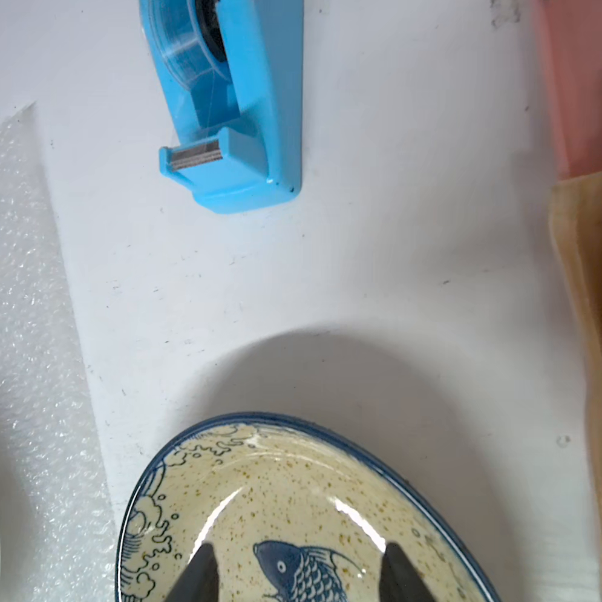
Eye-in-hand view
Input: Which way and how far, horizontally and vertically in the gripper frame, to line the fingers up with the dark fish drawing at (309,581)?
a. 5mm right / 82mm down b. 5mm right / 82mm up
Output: a. 5mm right / 82mm down
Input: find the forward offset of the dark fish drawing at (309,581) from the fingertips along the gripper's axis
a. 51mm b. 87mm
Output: a. 51mm
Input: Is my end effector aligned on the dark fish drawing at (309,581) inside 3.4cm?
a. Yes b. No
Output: b. No
